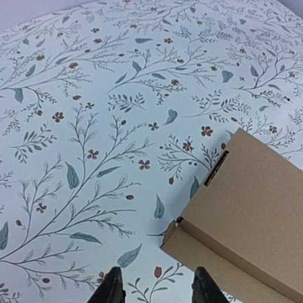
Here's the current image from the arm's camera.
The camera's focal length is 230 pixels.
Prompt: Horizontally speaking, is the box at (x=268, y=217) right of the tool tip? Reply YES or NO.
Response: YES

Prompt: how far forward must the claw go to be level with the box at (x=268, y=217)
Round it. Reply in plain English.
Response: Projected onto the approach axis, the distance from the fingertips to the box at (x=268, y=217) comes to 11cm.

